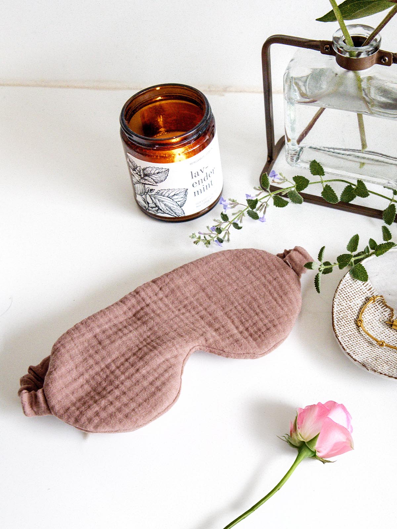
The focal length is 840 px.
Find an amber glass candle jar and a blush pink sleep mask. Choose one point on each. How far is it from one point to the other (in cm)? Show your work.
Amber glass candle jar: pixel (172, 152), depth ≈ 61.2 cm
Blush pink sleep mask: pixel (164, 337), depth ≈ 58.6 cm
Difference across the image ≈ 13.4 cm
Depth difference = 61.2 - 58.6 = 2.6 cm
Distance = √(difference across the image² + depth difference²) = √(13.4² + 2.6²) = 13.6 cm
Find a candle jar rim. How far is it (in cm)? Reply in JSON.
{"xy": [149, 99], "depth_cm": 65.1}
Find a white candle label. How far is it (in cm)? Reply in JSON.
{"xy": [178, 182], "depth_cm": 62.8}
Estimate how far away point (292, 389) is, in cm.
58.5
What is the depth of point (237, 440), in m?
0.567
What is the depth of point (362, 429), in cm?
56.7
